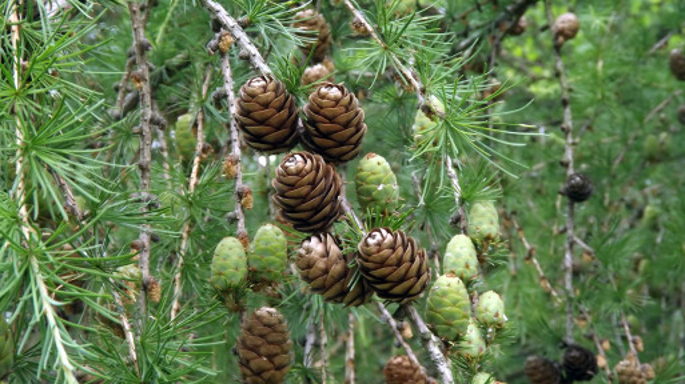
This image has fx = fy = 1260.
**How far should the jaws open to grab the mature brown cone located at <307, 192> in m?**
~0.025 m

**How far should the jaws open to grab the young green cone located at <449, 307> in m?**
~0.016 m

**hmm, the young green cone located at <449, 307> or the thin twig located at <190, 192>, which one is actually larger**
the thin twig

